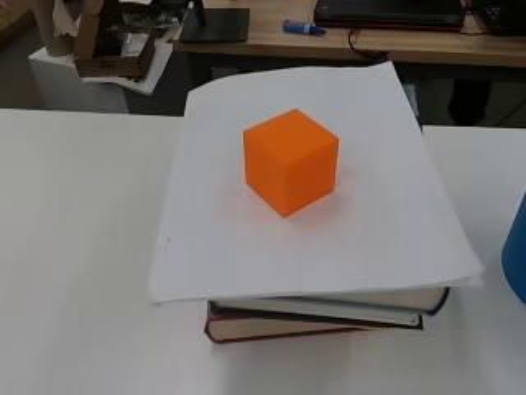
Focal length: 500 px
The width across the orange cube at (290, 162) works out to 78 mm.
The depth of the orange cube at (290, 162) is 337 mm.
